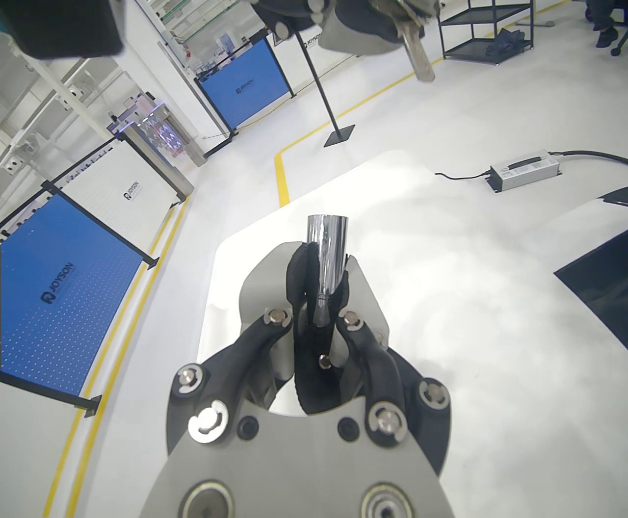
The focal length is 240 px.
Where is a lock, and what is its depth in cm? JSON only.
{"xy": [328, 255], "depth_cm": 10.6}
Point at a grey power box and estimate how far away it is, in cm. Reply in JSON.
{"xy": [525, 168], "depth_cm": 101.9}
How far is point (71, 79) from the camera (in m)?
3.844
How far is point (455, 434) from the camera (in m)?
0.234
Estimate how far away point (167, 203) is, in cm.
337.1
